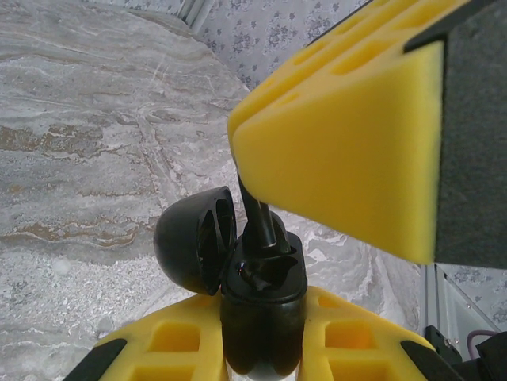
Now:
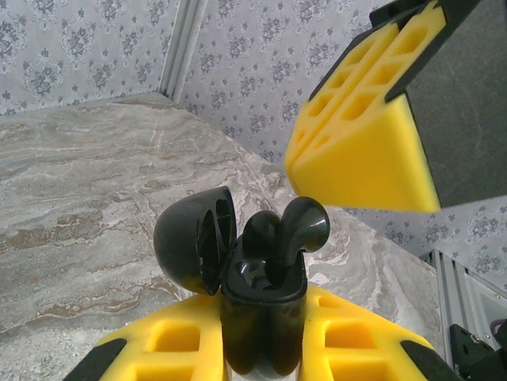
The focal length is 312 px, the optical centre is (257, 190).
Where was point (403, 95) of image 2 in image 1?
moved
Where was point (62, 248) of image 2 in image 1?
[51, 160]
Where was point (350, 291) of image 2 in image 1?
[344, 274]
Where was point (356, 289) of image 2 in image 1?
[349, 273]
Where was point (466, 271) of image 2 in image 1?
[445, 276]
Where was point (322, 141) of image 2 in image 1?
moved
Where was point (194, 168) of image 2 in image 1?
[207, 109]
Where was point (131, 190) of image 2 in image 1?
[138, 115]
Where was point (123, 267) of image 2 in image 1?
[120, 198]
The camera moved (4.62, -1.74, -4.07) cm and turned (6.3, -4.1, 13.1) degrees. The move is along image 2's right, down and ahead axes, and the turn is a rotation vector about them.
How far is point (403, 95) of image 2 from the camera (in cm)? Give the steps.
In image 1: it moved, so can't triangulate
Depth ≈ 7.3 cm
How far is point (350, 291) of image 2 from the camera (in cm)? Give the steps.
In image 1: (344, 274)
Lens distortion: small
Corrected for the turn = (344, 274) rotated by (-6.3, 4.1, -13.1) degrees = (394, 288)
Shift in x = 394 − 350 = 44 px
Pixels from centre = 394 − 257 = 137 px
Depth = (focal length × move right − pixels from centre × move ahead) ÷ shift = (312 × 4.62 − 137 × (-4.07)) ÷ 44 = (1441.44 − (-557.59)) ÷ 44 = 1999.03 ÷ 44 = 45.4 cm
